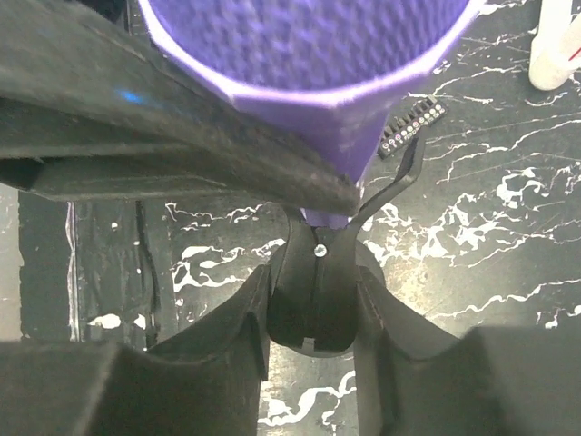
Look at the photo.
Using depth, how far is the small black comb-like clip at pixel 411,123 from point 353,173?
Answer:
About 304 mm apart.
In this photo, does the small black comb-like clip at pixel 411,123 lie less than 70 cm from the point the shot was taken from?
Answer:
Yes
